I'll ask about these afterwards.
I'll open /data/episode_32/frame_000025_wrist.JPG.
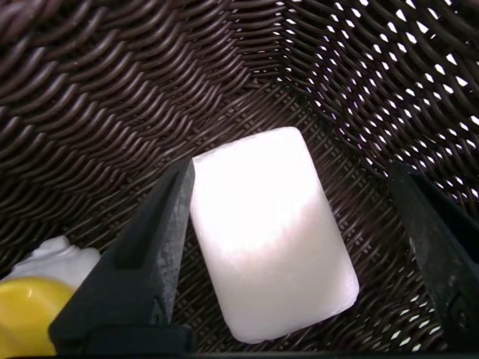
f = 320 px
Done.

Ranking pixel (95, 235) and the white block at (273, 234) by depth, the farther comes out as pixel (95, 235).
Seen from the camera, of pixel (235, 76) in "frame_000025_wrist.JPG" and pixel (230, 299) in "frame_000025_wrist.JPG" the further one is pixel (235, 76) in "frame_000025_wrist.JPG".
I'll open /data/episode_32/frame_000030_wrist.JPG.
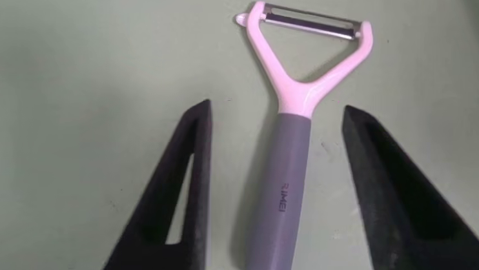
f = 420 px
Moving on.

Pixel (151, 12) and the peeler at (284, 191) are 11.7 cm apart.
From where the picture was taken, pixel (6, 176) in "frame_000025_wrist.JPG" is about 13.0 cm away.
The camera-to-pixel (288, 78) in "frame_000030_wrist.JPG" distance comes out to 21.3 cm.
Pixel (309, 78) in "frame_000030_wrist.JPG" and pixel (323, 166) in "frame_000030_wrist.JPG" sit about 4.7 cm from each other.
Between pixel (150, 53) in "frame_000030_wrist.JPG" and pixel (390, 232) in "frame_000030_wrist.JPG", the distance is 16.3 cm.
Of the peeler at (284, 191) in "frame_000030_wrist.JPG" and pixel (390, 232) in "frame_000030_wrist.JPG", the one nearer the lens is pixel (390, 232) in "frame_000030_wrist.JPG".
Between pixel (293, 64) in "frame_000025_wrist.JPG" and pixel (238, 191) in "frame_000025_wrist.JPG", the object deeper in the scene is pixel (293, 64) in "frame_000025_wrist.JPG".
